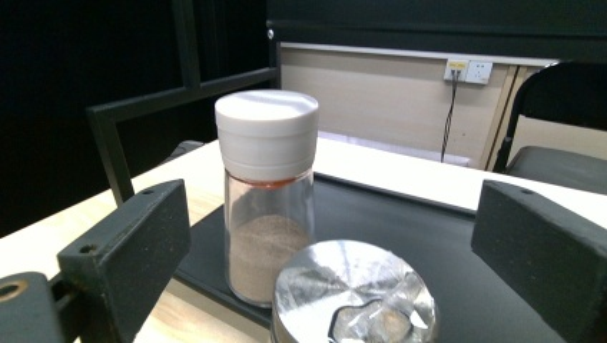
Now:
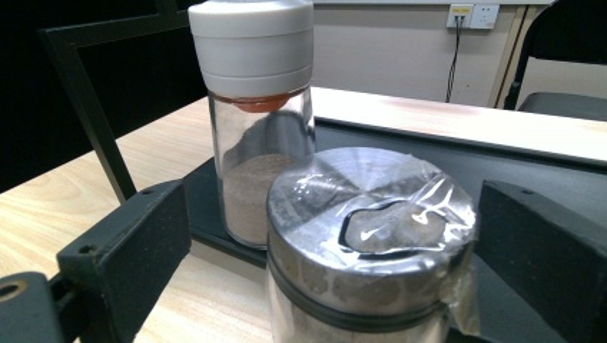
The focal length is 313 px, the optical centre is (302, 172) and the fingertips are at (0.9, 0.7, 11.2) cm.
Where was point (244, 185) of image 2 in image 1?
[248, 246]
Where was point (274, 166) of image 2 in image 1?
[276, 227]
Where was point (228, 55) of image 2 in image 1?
[246, 148]
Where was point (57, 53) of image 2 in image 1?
[100, 128]
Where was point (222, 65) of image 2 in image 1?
[240, 155]
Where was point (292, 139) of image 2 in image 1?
[294, 206]
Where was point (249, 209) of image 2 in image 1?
[252, 271]
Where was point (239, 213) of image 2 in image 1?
[242, 273]
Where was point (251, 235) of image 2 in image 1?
[251, 293]
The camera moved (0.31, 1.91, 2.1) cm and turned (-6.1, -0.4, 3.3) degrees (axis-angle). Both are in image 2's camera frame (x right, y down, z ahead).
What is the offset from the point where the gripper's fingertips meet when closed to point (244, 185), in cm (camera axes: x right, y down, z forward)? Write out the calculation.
Same point in image 1: (248, 246)
Lens distortion: small
With the camera's turn undone = (248, 246) rotated by (6.1, 0.4, -3.3) degrees = (255, 214)
Disparity in y = 214 − 185 = 29 px
Pixels from centre = 214 − 172 = 42 px
Depth = (focal length × move down − pixels from centre × move ahead) / disparity = (313 × 1.91 − 42 × 2.1) / 29 = (597.83 − 88.2) / 29 = 509.63 / 29 = 17.6 cm
Right of the camera = (x − centre x) × depth / focal length = (244 − 302) × 17.6 / 313 = -3.3 cm
Down from the camera = (y − centre y) × depth / focal length = (185 − 172) × 17.6 / 313 = 0.7 cm
Offset = (right, down, depth) − fingertips = (-3.3, 0.7, 17.6) − (0.9, 0.7, 11.2) = (-4.2, 0.0, 6.4) cm
Between the fingers? no
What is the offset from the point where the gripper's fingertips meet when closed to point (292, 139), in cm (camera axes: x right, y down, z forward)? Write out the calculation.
Same point in image 1: (294, 206)
Lens distortion: small
With the camera's turn undone = (294, 206) rotated by (6.1, 0.4, -3.3) degrees = (297, 173)
Disparity in y = 173 − 139 = 34 px
Pixels from centre = 173 − 172 = 1 px
Depth = (focal length × move down − pixels from centre × move ahead) / disparity = (313 × 1.91 − 1 × 2.1) / 34 = (597.83 − 2.1) / 34 = 595.73 / 34 = 17.5 cm
Right of the camera = (x − centre x) × depth / focal length = (292 − 302) × 17.5 / 313 = -0.6 cm
Down from the camera = (y − centre y) × depth / focal length = (139 − 172) × 17.5 / 313 = -1.8 cm
Offset = (right, down, depth) − fingertips = (-0.6, -1.8, 17.5) − (0.9, 0.7, 11.2) = (-1.5, -2.5, 6.3) cm
Between the fingers? no
